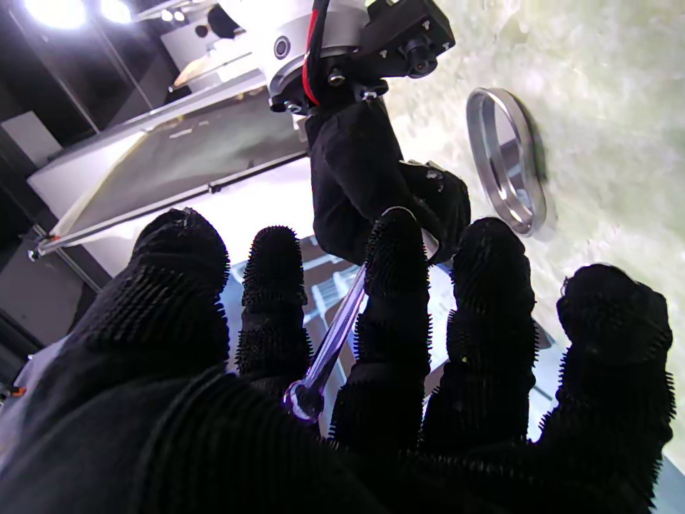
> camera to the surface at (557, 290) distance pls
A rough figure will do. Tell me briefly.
The distance between the lens and the surface at (557, 290) is 51 centimeters.
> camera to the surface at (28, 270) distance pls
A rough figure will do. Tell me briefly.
The distance between the lens and the surface at (28, 270) is 280 centimeters.
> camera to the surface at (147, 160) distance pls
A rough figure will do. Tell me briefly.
The distance between the lens and the surface at (147, 160) is 198 centimeters.
